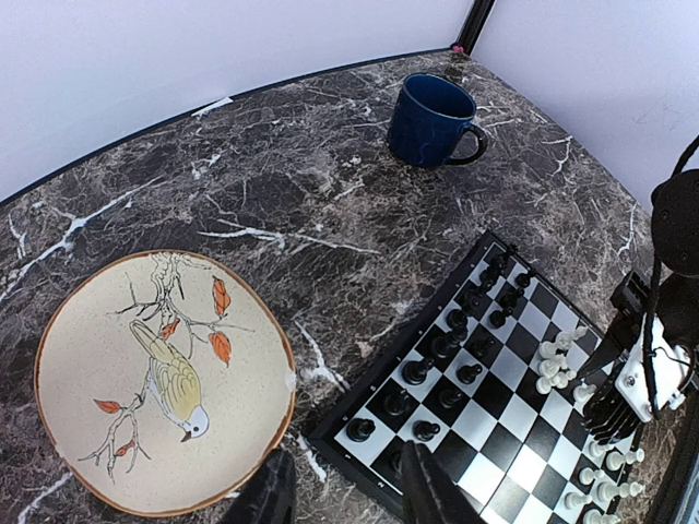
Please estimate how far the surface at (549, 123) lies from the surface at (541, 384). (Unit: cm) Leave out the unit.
52.3
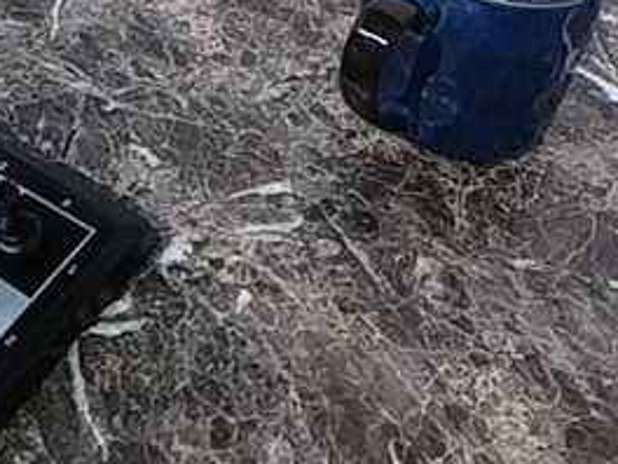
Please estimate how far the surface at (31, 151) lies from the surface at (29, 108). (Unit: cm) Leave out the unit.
2.4
